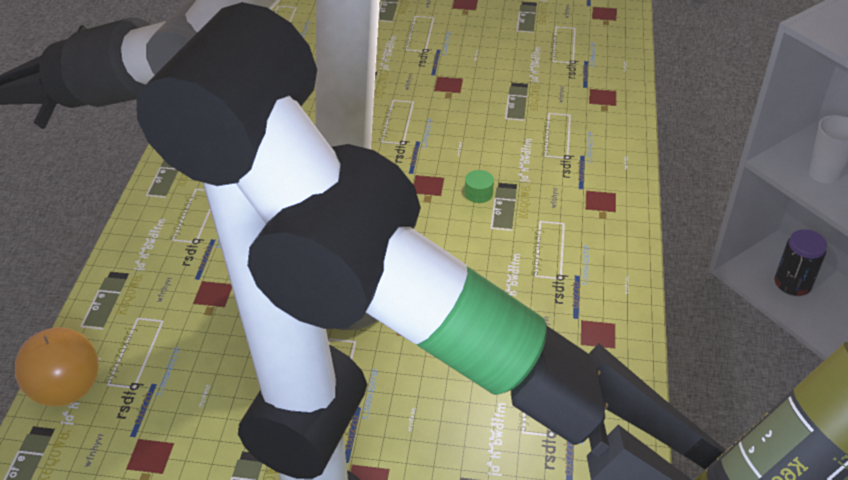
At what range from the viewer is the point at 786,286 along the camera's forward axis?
6.816ft

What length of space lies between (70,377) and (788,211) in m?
1.701

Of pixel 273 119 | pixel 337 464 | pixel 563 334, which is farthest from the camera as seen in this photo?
pixel 563 334

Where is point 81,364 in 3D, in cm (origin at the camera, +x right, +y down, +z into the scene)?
(-31.7, 11.5, 92.8)

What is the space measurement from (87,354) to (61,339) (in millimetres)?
27

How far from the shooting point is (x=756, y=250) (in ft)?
7.173

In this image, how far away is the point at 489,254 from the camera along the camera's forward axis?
1103mm

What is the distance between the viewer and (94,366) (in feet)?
3.097

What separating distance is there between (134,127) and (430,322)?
2.128 m

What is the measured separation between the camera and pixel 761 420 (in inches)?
23.88

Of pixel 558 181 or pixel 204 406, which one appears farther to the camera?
pixel 558 181

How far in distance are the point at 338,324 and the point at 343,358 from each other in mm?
204

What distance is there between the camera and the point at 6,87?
3.206 ft

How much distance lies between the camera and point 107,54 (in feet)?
2.880

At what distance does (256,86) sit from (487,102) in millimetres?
806

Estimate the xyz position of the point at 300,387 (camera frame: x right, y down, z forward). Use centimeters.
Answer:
(-8.4, 10.1, 68.4)

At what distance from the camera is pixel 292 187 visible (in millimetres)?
523

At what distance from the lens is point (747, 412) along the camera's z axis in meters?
1.897

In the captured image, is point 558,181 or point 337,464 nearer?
point 337,464

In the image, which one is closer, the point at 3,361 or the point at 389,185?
the point at 389,185

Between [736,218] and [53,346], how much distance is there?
1.508 meters

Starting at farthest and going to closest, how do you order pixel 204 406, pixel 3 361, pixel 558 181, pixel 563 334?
pixel 3 361 > pixel 558 181 > pixel 563 334 > pixel 204 406

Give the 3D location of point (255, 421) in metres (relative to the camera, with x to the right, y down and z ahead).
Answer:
(-0.118, 0.127, 0.704)
